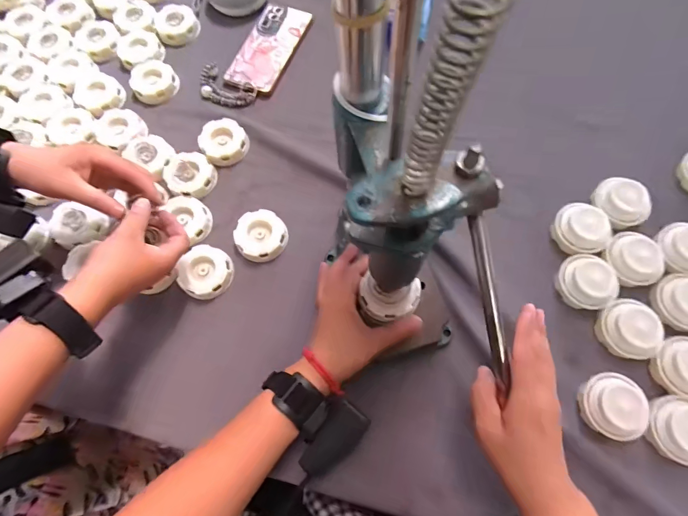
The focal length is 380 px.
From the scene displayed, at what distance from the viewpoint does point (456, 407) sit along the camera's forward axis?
1.330 feet

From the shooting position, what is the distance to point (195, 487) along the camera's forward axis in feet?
0.996

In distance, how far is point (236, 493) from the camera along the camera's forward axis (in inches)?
12.64

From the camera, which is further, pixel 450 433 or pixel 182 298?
pixel 182 298

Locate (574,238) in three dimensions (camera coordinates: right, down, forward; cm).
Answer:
(27.1, -2.3, 44.8)

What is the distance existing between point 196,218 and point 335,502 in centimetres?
36.8

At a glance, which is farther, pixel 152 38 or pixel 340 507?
pixel 152 38

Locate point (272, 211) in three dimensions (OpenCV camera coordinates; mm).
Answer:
(-90, -59, 485)

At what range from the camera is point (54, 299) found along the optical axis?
312mm

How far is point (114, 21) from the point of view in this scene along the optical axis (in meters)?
0.589

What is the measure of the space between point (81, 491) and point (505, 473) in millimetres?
481

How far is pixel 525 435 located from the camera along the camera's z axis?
30.1 centimetres

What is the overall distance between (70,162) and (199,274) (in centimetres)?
16.9

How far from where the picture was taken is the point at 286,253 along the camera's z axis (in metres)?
0.480

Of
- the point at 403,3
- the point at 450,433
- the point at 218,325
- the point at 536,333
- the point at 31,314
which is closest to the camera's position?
the point at 31,314

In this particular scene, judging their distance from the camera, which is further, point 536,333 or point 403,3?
point 403,3

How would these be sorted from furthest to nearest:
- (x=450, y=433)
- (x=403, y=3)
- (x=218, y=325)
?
(x=403, y=3) → (x=218, y=325) → (x=450, y=433)

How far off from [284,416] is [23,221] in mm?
334

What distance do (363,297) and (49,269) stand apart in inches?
10.89

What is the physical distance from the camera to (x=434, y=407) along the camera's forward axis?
41.3cm

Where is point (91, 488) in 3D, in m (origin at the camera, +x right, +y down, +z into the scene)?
(-0.311, 0.283, 0.479)

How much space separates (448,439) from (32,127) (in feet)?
2.160

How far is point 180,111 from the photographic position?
0.547 metres
